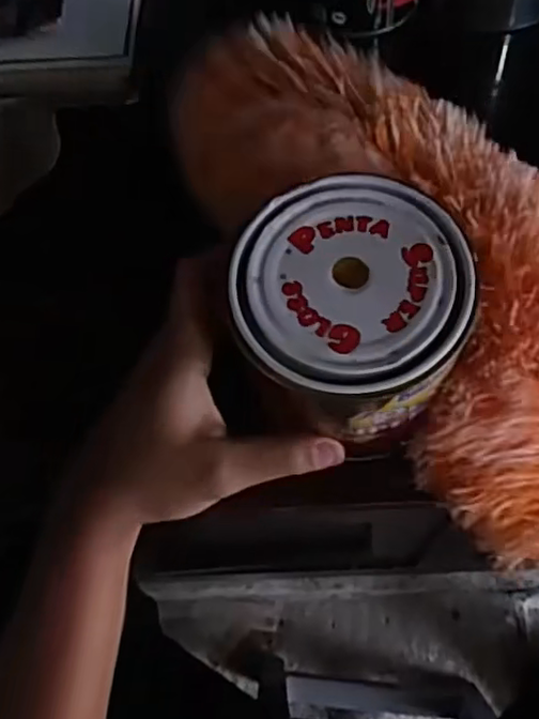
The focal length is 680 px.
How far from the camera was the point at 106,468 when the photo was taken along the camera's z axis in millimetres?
350

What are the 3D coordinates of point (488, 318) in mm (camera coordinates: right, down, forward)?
(101, -19, 306)

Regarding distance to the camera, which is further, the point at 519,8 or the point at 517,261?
the point at 519,8

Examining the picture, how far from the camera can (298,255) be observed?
0.300 metres

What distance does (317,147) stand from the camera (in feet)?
1.129

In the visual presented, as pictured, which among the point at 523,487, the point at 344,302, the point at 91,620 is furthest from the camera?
the point at 91,620

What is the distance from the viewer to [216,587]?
112.4 cm

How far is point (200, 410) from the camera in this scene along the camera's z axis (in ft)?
1.129

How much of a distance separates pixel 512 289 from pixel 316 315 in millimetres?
95

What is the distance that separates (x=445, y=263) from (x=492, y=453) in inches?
3.62

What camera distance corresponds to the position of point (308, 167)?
35.2cm

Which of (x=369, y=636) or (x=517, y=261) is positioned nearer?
(x=517, y=261)

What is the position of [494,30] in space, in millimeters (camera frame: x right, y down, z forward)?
(185, -271, 518)

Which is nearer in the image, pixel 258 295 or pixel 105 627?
pixel 258 295

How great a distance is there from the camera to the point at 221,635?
115.6 centimetres

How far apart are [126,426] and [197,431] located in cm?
3.5

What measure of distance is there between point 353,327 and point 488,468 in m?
0.099

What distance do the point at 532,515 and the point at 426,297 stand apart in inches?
4.82

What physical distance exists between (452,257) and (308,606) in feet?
3.127

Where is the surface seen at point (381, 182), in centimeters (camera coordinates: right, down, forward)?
(5.2, -8.2, 30.5)

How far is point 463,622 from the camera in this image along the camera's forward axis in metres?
1.134

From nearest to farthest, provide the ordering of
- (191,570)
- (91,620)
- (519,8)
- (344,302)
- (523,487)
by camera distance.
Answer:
1. (344,302)
2. (523,487)
3. (91,620)
4. (519,8)
5. (191,570)

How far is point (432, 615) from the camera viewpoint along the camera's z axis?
1142 mm
